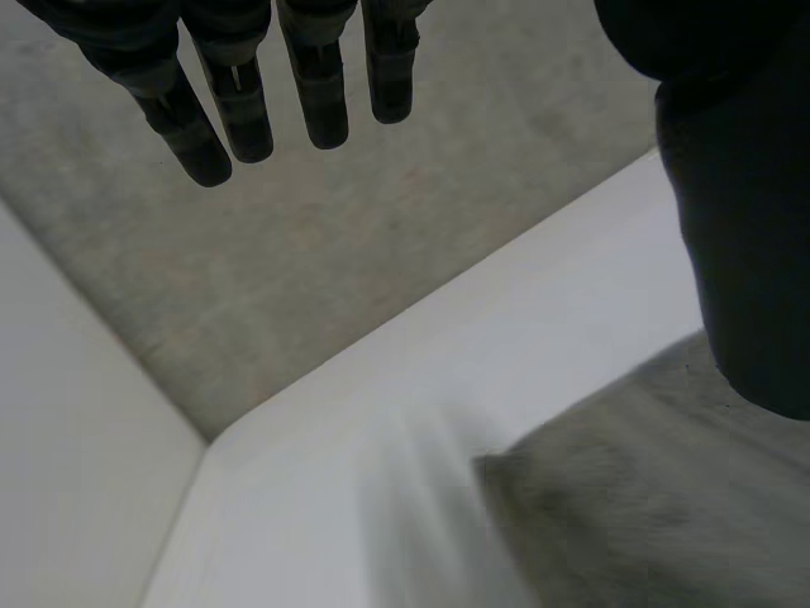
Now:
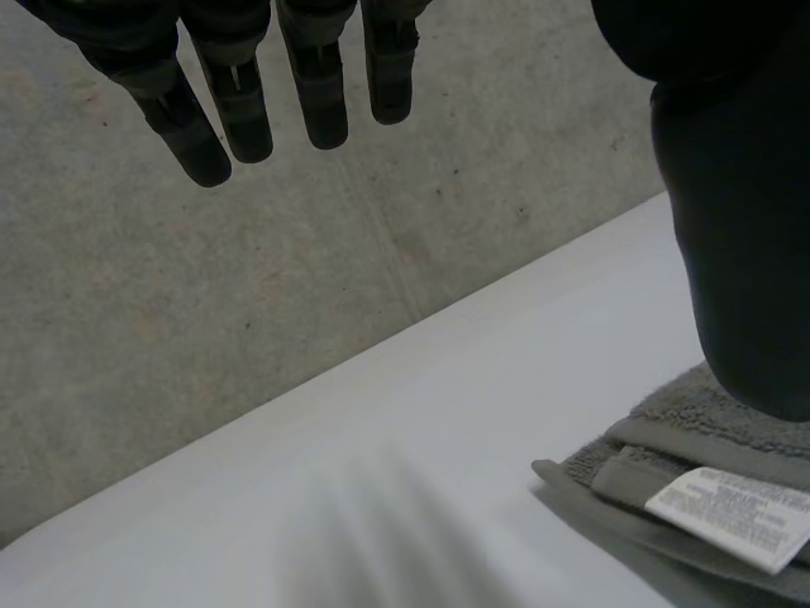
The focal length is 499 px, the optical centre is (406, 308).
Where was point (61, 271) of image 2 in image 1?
[222, 190]
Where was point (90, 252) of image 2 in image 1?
[244, 169]
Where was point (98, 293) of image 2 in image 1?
[256, 207]
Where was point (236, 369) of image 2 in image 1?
[387, 270]
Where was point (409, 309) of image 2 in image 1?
[552, 195]
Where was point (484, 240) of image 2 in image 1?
[629, 109]
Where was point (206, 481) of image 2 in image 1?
[387, 369]
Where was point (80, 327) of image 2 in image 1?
[245, 242]
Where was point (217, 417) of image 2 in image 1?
[374, 317]
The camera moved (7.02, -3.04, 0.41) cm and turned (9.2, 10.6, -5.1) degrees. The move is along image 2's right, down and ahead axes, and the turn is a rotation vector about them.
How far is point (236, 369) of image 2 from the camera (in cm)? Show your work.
In image 1: (387, 270)
Lens distortion: small
Without the rotation = (387, 270) rotated by (-9.2, -10.6, 5.1) degrees = (293, 345)
Shift in x = 293 − 236 = 57 px
Pixels from centre = 293 − 406 = -113 px
Depth = (focal length × move right − pixels from centre × move ahead) / shift = (499 × 7.02 − (-113) × 0.41) / 57 = (3502.98 − (-46.33)) / 57 = 3549.31 / 57 = 62.3 cm
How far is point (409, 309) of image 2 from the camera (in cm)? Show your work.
In image 1: (552, 195)
Lens distortion: small
Without the rotation = (552, 195) rotated by (-9.2, -10.6, 5.1) degrees = (459, 288)
Shift in x = 459 − 409 = 50 px
Pixels from centre = 459 − 406 = 53 px
Depth = (focal length × move right − pixels from centre × move ahead) / shift = (499 × 7.02 − 53 × 0.41) / 50 = (3502.98 − 21.73) / 50 = 3481.25 / 50 = 69.6 cm
